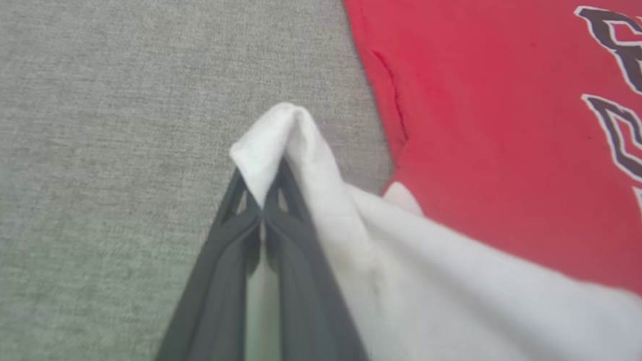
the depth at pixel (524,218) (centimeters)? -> About 13.0 centimeters.
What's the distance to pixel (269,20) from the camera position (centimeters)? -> About 16.0 centimeters.
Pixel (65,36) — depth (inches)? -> About 5.2 inches.
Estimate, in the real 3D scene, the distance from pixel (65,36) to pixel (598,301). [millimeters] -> About 216 millimeters.
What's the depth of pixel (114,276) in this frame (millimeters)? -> About 97 millimeters.
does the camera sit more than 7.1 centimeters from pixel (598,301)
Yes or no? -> Yes.
